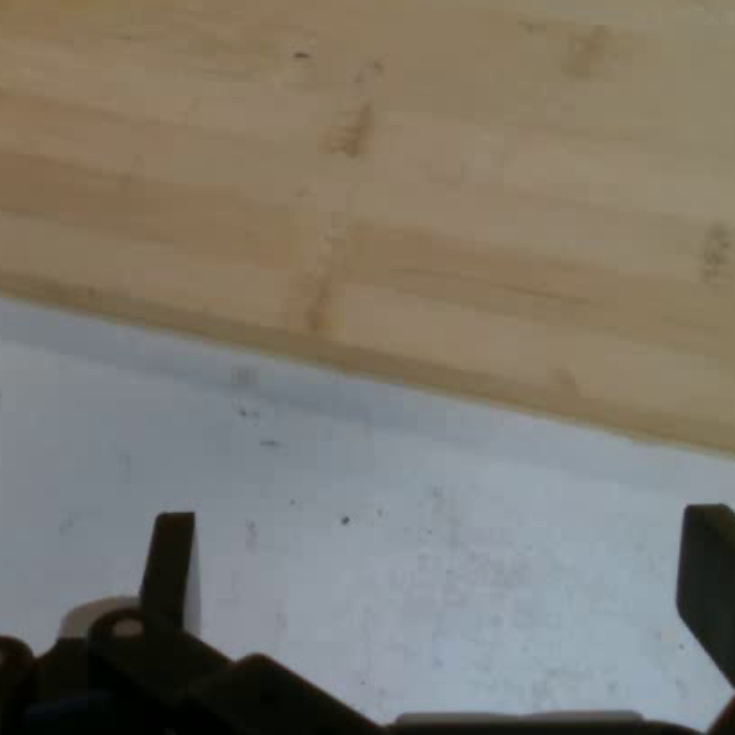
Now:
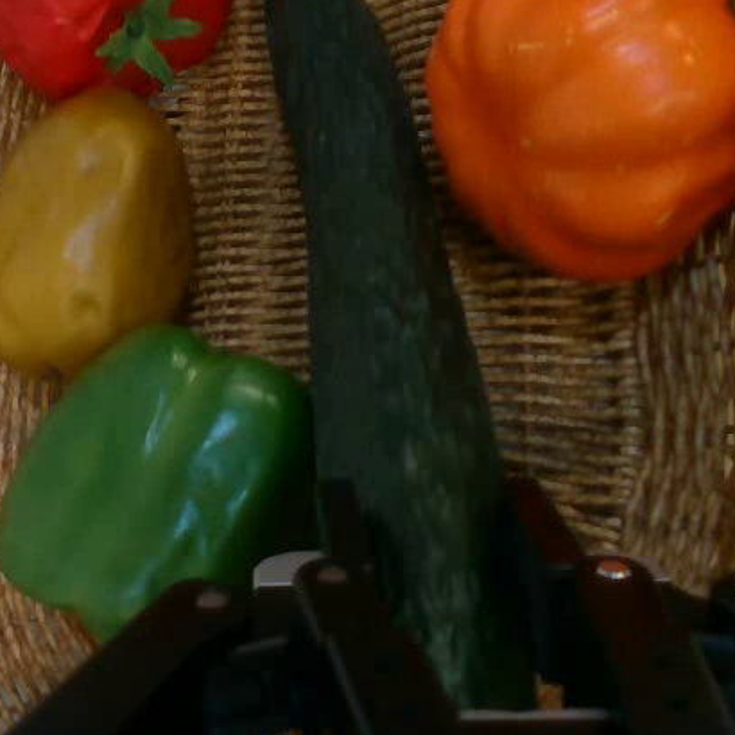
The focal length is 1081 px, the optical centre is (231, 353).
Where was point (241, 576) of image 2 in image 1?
out of view
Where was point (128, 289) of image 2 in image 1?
out of view
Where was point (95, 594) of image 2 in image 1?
out of view
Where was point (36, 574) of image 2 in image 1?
out of view
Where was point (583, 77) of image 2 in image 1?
out of view
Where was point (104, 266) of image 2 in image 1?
out of view
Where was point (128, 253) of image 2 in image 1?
out of view
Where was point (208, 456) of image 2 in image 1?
out of view
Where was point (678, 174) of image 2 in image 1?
out of view
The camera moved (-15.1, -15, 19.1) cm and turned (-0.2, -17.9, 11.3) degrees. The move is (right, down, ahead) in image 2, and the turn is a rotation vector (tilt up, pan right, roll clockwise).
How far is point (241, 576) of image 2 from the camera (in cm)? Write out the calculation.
In image 1: out of view, so can't triangulate
Estimated depth: about 25.0 cm
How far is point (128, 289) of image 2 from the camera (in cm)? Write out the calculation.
In image 1: out of view, so can't triangulate
Estimated depth: about 29.9 cm
